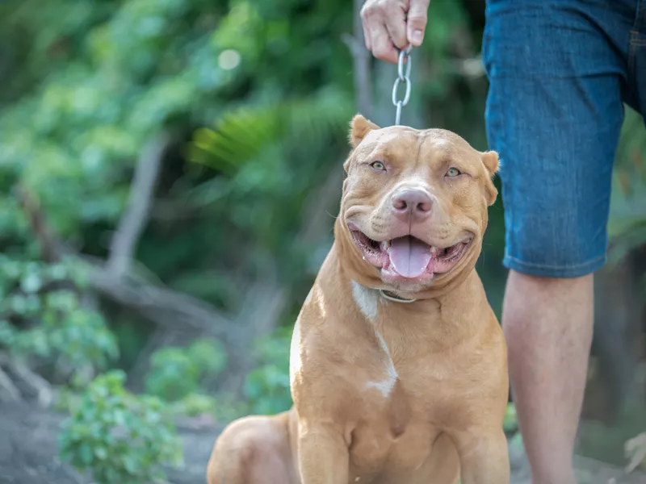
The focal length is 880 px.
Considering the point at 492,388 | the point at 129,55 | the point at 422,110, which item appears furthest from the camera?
the point at 129,55

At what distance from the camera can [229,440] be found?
2.71 m

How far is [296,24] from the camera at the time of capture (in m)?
6.41

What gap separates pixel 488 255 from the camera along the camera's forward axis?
21.5 ft

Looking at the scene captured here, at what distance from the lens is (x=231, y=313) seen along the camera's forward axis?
297 inches

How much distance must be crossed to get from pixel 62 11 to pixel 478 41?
3.70 metres

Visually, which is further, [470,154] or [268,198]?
[268,198]

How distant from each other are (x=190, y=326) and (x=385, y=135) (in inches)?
174

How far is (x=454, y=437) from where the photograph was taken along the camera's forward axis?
7.91ft

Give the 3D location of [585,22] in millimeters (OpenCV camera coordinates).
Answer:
(791, -661, 2660)

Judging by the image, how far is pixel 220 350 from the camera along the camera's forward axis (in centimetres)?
637

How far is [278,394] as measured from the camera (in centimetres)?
479

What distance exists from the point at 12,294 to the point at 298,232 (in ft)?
7.08

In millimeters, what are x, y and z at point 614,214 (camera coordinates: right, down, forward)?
(1699, -163, 5145)

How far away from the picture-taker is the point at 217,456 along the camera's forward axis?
8.89 ft

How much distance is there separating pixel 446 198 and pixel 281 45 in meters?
4.53

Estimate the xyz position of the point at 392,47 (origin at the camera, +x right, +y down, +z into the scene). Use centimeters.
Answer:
(22, -61, 277)

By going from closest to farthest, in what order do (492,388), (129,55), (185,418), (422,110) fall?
(492,388), (185,418), (422,110), (129,55)

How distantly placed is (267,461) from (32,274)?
3.00 meters

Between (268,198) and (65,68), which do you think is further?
(65,68)

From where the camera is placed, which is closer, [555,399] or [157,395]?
[555,399]

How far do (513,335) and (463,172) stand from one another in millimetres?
697

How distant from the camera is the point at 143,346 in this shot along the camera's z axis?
7.36 metres
